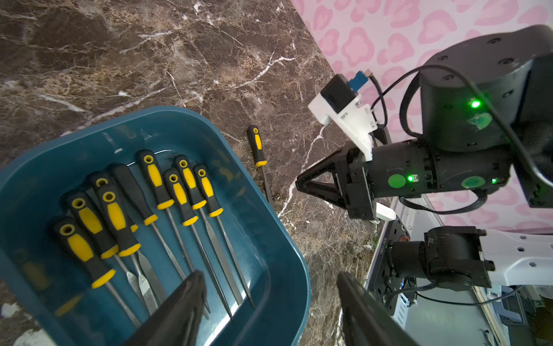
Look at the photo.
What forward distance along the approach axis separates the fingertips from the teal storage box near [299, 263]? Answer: 8.5 centimetres
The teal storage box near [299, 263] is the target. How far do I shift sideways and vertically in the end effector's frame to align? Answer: right 3.2 centimetres, down 9.1 centimetres
